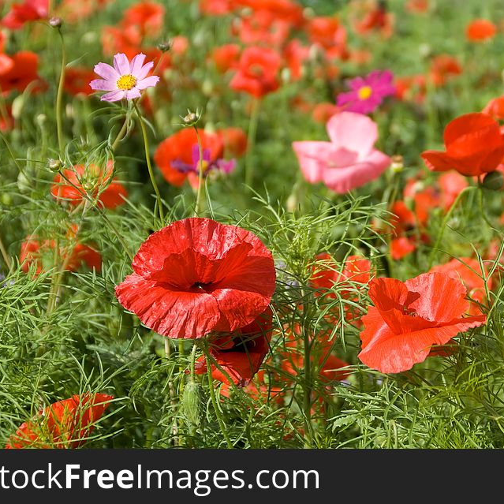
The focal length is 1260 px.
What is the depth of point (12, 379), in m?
0.646
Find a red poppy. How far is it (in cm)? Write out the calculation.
Position in the image: (199, 279)
Edge pixels: (117, 292), (274, 268)
Size in pixels = sqrt((274 - 117)**2 + (292 - 268)**2) = 159 px
Real size ~ 7.3 cm
Distance from the camera = focal length * real size / size in pixels = 1260 * 7.3 / 159 = 57.8 cm
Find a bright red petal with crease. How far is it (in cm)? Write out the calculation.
Position in the image: (169, 308)
Edge pixels: (115, 289), (216, 323)
Size in pixels = sqrt((216 - 115)**2 + (323 - 289)**2) = 107 px
Real size ~ 4.8 cm
Distance from the camera = focal length * real size / size in pixels = 1260 * 4.8 / 107 = 56.5 cm
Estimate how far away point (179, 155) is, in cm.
85.6
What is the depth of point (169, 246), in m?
0.582
